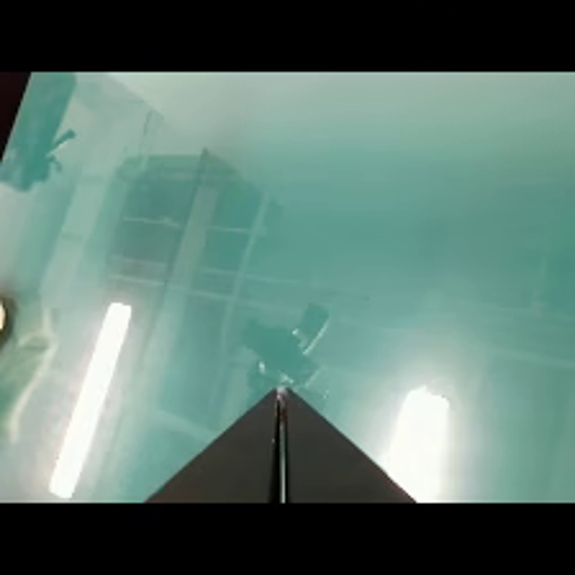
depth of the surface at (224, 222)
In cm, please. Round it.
59
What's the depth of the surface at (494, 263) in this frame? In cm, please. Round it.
43
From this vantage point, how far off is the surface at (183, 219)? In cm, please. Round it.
62
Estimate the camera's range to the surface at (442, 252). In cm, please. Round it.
46
